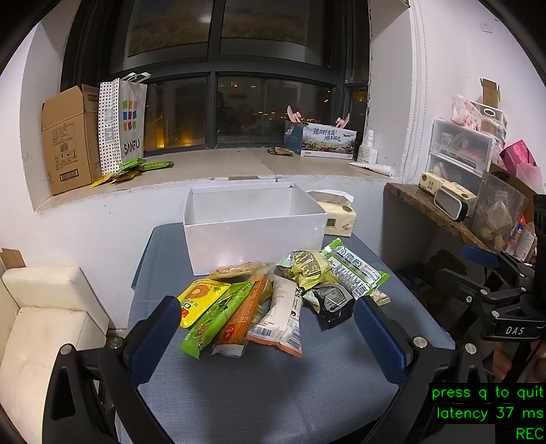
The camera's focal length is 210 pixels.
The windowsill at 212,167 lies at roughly 667 millimeters from the camera.
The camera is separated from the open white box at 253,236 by 398 millimeters.
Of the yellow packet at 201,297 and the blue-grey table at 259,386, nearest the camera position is the blue-grey table.
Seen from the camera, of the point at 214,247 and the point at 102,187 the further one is the point at 102,187.
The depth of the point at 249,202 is 578 millimeters.
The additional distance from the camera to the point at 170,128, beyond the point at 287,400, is 690 millimeters.
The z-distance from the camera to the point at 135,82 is 603 millimeters.
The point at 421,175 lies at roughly 694 millimeters from the camera.
